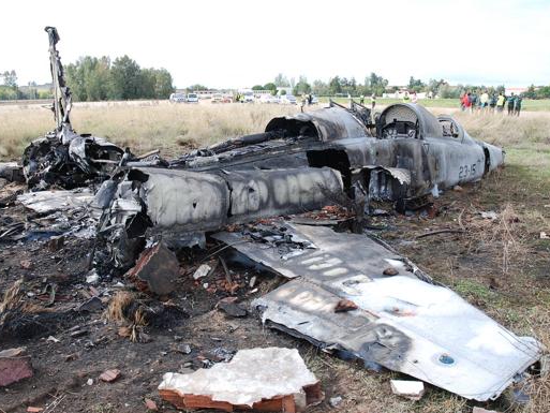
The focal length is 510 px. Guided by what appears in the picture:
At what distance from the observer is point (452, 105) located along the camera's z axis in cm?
5546

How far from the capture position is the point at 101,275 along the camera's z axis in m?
6.08

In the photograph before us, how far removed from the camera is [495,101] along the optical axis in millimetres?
34407

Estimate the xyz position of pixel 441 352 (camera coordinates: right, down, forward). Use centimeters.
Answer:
(130, 114, 408)

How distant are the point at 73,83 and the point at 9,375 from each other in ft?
245

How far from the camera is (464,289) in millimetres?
6097

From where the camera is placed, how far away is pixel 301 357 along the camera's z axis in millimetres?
4377

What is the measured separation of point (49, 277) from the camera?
236 inches

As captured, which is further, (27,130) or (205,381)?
(27,130)

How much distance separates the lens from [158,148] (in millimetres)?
18196

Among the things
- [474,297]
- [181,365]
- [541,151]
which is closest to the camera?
[181,365]

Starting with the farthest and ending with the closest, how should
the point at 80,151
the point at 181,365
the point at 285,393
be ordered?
the point at 80,151 > the point at 181,365 > the point at 285,393

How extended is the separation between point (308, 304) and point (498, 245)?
4.19 meters

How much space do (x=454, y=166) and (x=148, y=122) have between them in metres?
16.7

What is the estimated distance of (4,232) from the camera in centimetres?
768

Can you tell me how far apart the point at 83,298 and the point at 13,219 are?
389cm

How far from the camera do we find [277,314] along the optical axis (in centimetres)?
495

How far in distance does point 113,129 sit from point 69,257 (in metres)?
16.9

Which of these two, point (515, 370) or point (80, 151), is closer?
point (515, 370)

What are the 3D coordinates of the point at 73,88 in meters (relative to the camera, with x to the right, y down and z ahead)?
(-28.38, -16.61, 71.03)

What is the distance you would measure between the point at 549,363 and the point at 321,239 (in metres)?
2.99

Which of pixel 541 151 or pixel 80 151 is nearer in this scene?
pixel 80 151

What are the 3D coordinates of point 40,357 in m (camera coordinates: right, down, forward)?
(-2.08, 1.34, 4.45)
